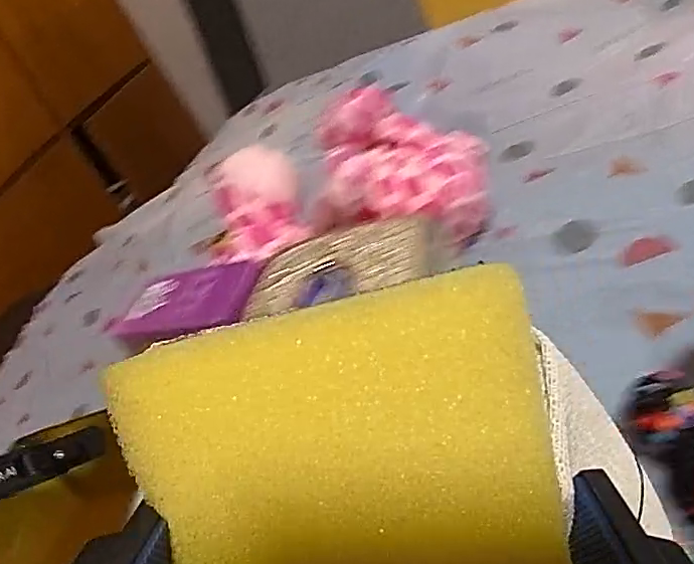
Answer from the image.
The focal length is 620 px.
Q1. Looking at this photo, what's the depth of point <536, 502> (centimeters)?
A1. Roughly 8.5cm from the viewpoint.

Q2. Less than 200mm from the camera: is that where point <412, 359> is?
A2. Yes

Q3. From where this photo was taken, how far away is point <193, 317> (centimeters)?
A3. That's 38.0cm.

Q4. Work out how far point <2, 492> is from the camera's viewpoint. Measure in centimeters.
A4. Maybe 25.6cm.

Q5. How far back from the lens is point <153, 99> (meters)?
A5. Roughly 1.563m from the viewpoint.

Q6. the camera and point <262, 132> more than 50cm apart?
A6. Yes

